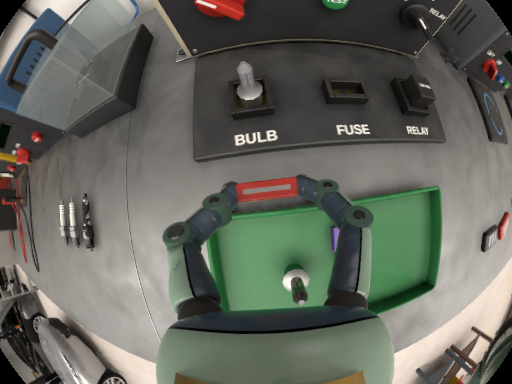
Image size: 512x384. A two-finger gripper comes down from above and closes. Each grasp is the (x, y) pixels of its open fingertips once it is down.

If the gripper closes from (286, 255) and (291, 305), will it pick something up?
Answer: Yes

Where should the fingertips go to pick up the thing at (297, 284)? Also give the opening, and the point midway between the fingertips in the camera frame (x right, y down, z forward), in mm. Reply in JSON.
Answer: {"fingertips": [[276, 286], [315, 275]], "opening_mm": 32, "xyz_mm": [31, 70, 127]}

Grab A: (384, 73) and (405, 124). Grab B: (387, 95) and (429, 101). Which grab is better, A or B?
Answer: B

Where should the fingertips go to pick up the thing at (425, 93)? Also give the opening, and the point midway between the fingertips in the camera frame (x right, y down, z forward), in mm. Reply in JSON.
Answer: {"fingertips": [[404, 75], [424, 124]], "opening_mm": 63, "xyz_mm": [179, -105, 127]}

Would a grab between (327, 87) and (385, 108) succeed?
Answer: No

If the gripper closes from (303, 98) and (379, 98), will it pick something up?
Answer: Yes

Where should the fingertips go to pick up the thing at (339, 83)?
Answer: [[337, 75], [350, 114]]

